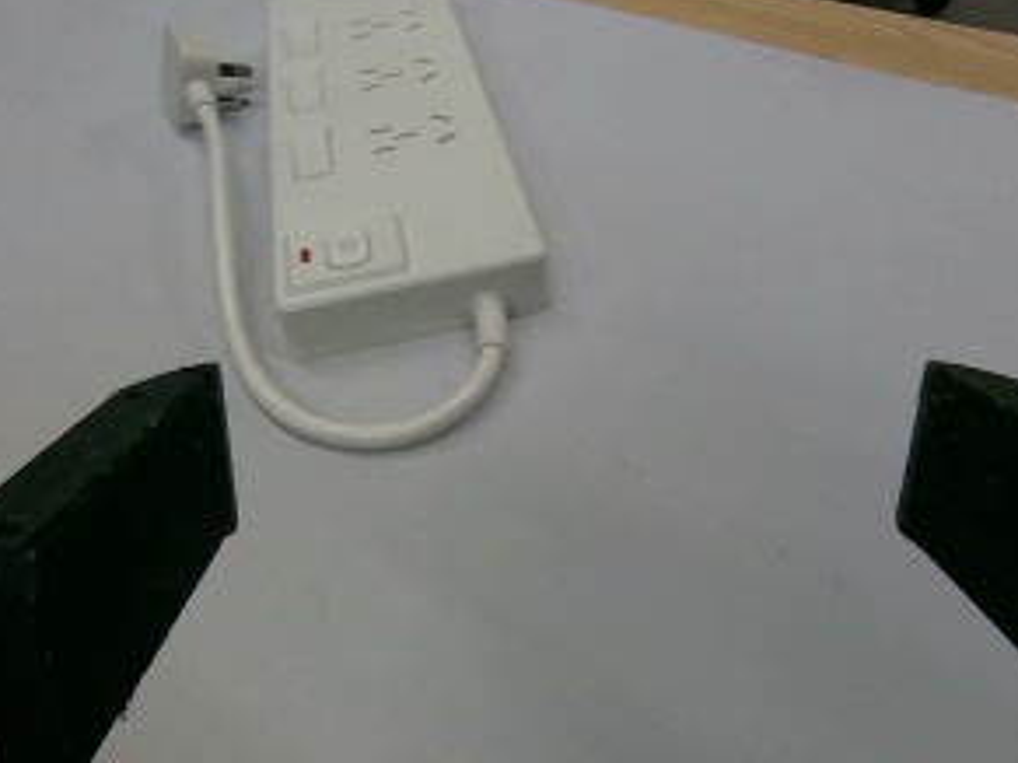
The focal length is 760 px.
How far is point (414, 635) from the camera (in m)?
0.19
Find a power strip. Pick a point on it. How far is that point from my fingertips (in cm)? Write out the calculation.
Where the fingertips would meet: at (555, 386), depth ≈ 11.2 cm
Power strip: at (400, 215), depth ≈ 25.3 cm
Forward = object depth - fingertip depth = 25.3 - 11.2 = 14.1 cm
Right of the fingertips ≈ -4.0 cm
Down from the fingertips ≈ -4.9 cm
Total distance = √(forward² + right² + down²) = √(14.1² + (-4.0)² + (-4.9)²) = 15.5 cm
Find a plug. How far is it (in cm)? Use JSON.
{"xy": [190, 54], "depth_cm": 31.6}
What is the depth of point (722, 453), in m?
0.21
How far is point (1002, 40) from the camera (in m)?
0.38
